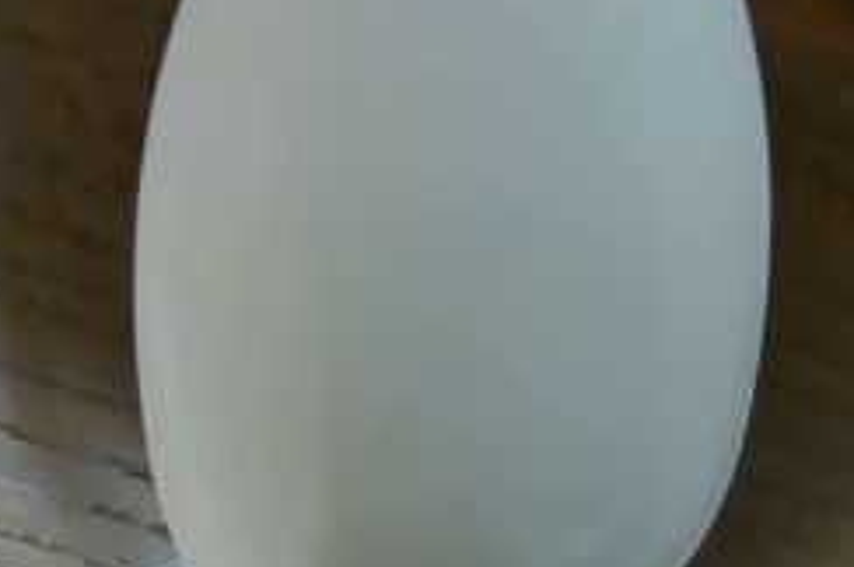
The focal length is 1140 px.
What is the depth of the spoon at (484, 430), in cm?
7.1
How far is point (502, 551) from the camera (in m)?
0.07
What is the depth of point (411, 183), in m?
0.06
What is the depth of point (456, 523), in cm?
7.4
